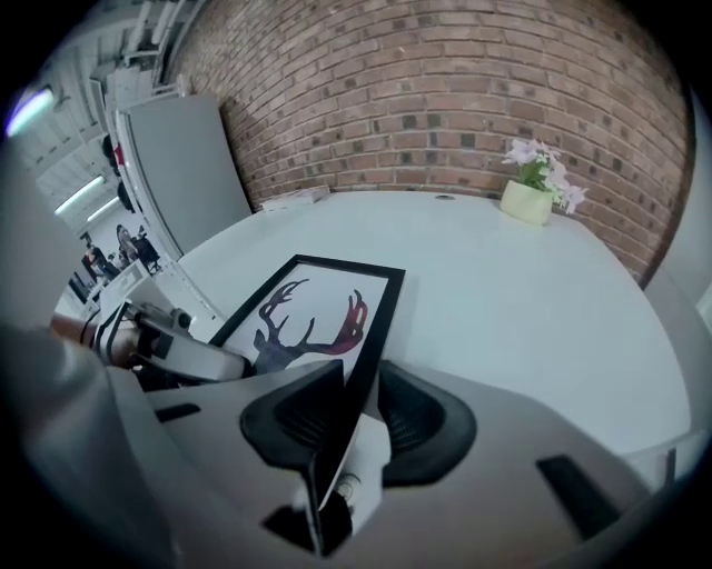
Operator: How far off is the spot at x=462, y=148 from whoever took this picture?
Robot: 387 millimetres
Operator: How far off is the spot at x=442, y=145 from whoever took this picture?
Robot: 408 millimetres
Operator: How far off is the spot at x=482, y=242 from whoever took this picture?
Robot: 233 millimetres
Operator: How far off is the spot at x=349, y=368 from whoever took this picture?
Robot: 119 millimetres
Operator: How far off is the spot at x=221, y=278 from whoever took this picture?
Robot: 247 millimetres
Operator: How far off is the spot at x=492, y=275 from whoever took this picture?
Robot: 175 millimetres
